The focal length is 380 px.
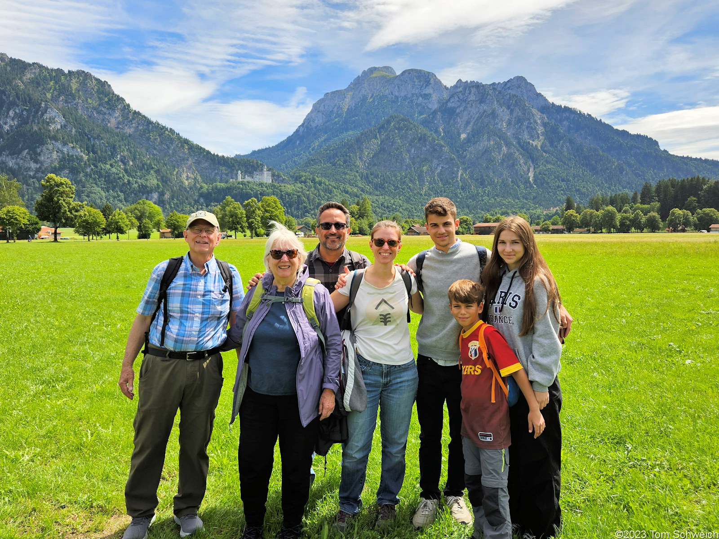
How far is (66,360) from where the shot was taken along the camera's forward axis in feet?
31.0

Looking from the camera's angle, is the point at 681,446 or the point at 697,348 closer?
the point at 681,446

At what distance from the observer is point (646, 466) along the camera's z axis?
5164 millimetres

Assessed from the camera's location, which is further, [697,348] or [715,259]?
[715,259]

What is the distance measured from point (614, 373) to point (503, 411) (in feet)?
23.2

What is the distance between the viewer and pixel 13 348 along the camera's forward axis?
397 inches

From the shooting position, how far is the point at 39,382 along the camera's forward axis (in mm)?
8039

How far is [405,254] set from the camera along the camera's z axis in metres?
41.1

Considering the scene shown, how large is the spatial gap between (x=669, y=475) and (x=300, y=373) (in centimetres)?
506

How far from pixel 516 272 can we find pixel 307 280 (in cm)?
210

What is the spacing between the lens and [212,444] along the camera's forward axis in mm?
5883

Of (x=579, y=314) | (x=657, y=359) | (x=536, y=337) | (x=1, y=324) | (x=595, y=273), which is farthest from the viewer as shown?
(x=595, y=273)

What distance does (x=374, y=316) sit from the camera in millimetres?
3924

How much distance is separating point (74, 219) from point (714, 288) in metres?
91.6

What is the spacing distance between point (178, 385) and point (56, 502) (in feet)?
7.76

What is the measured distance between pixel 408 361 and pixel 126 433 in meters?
5.08

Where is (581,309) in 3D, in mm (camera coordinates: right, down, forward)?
(9272, 1663, 15711)

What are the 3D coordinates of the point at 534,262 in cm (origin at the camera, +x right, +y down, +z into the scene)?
(169, -7, 364)

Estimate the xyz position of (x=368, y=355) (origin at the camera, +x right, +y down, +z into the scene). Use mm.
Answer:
(96, 899, 3924)

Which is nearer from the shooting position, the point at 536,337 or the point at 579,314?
the point at 536,337

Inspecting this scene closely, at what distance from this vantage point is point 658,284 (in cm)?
2039

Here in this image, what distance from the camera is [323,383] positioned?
3.76m

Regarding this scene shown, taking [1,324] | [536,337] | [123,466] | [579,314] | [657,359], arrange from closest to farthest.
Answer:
[536,337] < [123,466] < [657,359] < [1,324] < [579,314]
